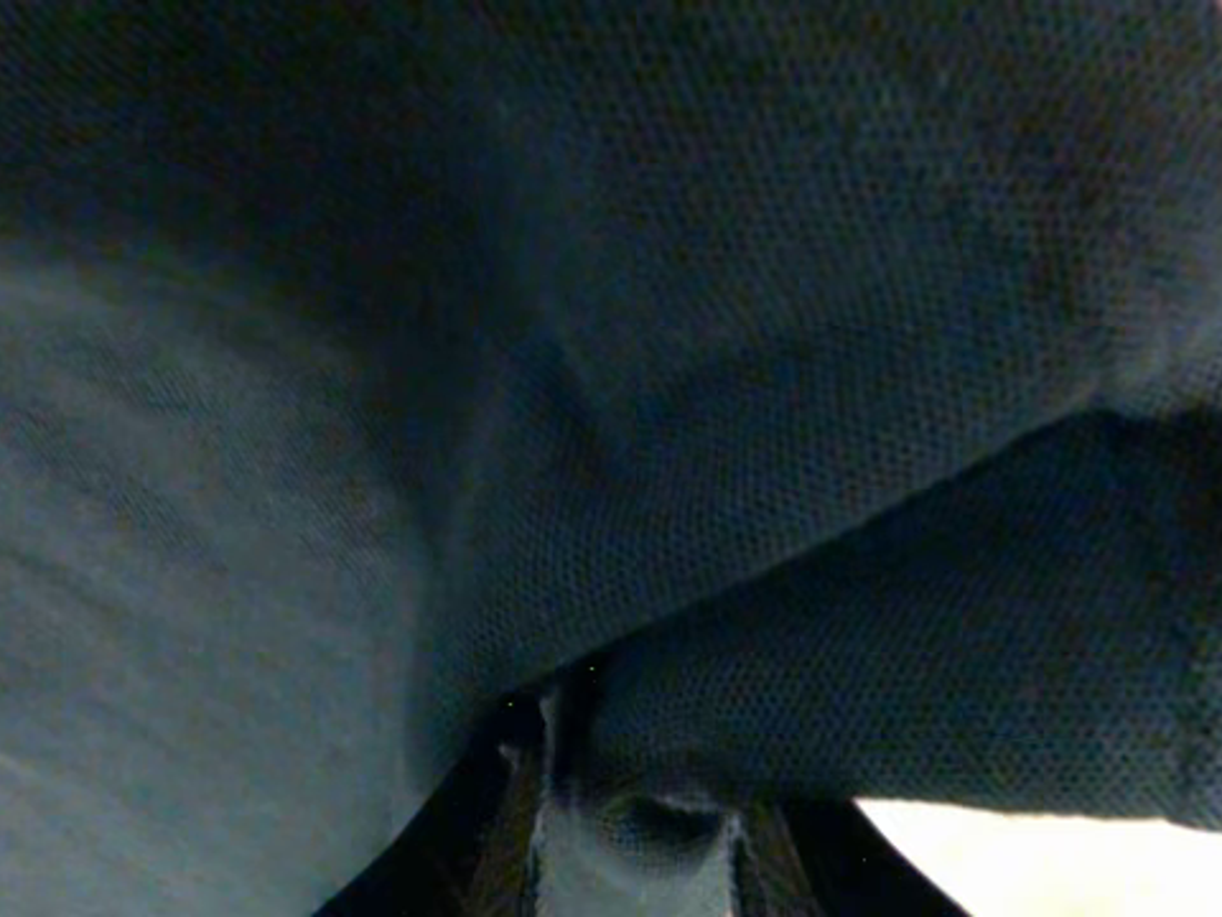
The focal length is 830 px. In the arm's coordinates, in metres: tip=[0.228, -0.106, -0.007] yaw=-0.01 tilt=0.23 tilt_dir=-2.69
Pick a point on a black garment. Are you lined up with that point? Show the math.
Black garment: pixel (803, 352)
Spot straight below the gripper: (627, 758)
Error right in the picture ≈ 0.014 m
Error up in the picture ≈ 0.052 m
Picture right, in the arm's axes = (cos(yaw), sin(yaw)) = (cos(-0.01), sin(-0.01)) = (1.000, -0.010)
Picture up, in the arm's axes = (-sin(yaw), cos(yaw)) = (0.010, 1.000)
Move = error right * picture right + error up * picture up = 0.014 * (1.000, -0.010) + 0.052 * (0.010, 1.000) = (0.015, 0.052) m
Goal = tip + move = (0.228, -0.106) + (0.015, 0.052) = (0.243, -0.054) m
Distance to move = sqrt(0.015^2 + 0.052^2) = 0.054 m
Lined up (within 0.02 m)? 0.054 >= 0.02, so no
